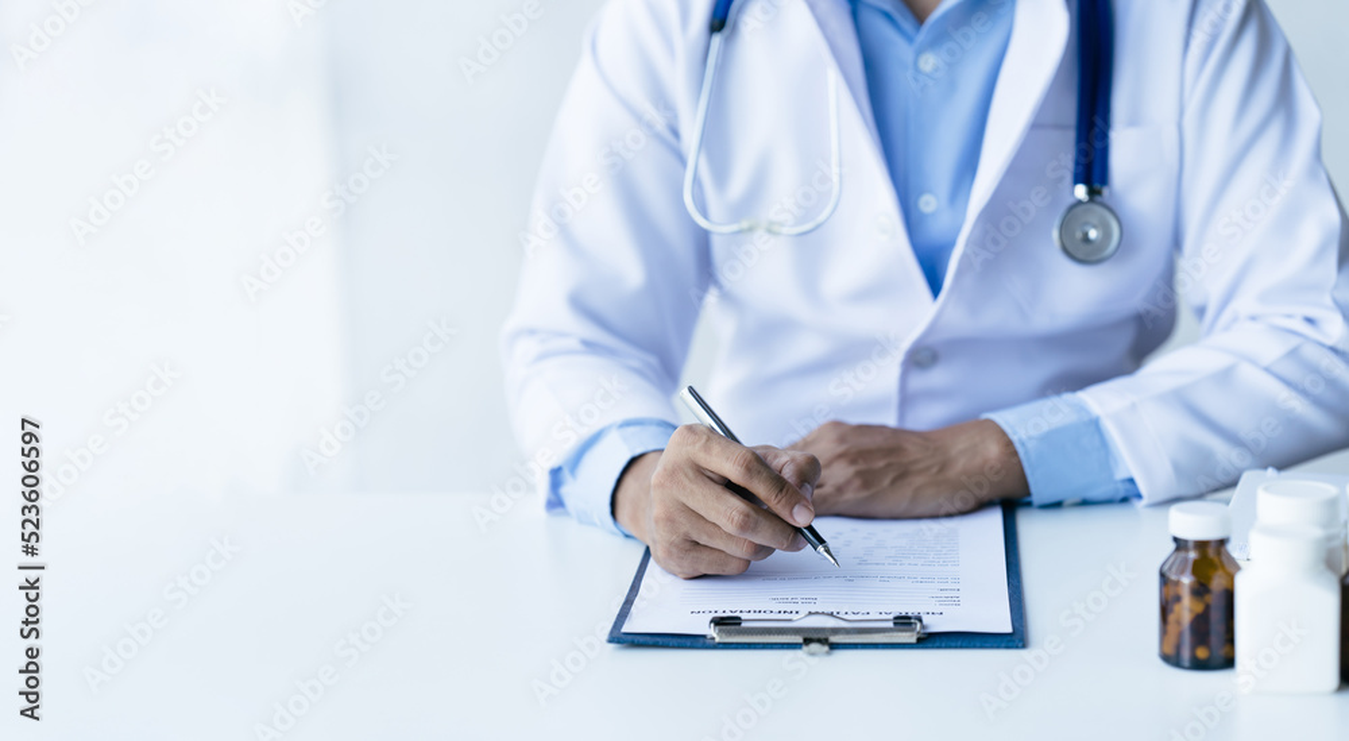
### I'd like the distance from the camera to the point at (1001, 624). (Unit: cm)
99.8 cm

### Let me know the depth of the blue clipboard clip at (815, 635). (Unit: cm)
98.9 cm

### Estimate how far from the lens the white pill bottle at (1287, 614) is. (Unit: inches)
35.2 in

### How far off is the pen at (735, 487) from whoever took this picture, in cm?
108.6 cm

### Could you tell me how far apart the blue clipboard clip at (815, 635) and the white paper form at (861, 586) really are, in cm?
7.6 cm

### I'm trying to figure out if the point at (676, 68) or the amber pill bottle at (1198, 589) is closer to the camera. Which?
the amber pill bottle at (1198, 589)

